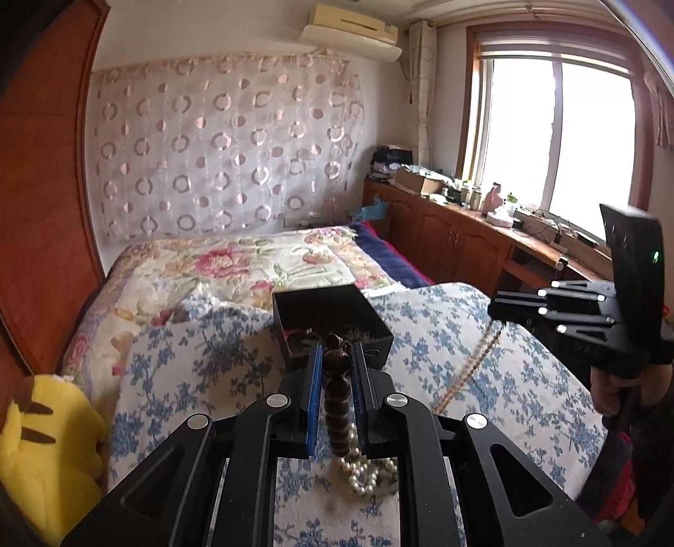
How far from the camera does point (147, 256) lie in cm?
103.4

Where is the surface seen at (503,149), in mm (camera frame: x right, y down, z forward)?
(1282, -1052, 1479)

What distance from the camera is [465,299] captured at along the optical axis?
49.7 centimetres

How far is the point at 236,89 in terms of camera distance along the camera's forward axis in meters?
1.416

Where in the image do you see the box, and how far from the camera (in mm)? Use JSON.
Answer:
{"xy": [329, 320], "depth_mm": 397}

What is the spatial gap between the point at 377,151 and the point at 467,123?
86.9 cm

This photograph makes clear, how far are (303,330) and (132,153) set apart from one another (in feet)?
6.724

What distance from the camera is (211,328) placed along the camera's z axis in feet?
1.181

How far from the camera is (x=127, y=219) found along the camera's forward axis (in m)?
1.519

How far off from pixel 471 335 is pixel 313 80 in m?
2.158

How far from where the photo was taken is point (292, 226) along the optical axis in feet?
7.305

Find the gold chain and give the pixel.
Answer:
[472,362]

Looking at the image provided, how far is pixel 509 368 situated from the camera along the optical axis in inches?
12.96

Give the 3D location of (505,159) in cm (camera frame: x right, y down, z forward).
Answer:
(128.7, -96.9, 148.9)

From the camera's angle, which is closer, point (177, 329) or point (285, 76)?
point (177, 329)

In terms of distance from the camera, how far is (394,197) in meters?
1.960

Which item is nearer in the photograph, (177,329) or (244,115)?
(177,329)

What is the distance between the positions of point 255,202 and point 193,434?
215.1cm

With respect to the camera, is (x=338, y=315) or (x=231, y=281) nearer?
(x=338, y=315)
